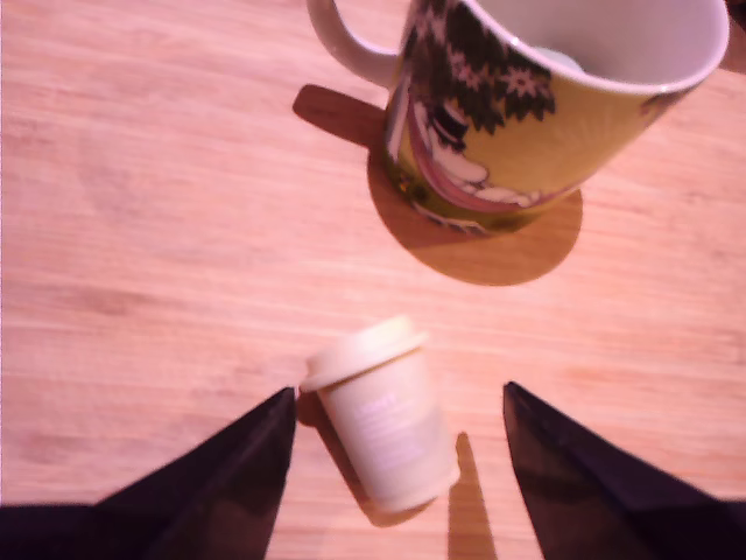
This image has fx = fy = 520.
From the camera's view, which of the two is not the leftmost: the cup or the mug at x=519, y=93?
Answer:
the mug
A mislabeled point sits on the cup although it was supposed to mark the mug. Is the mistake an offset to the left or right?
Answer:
left
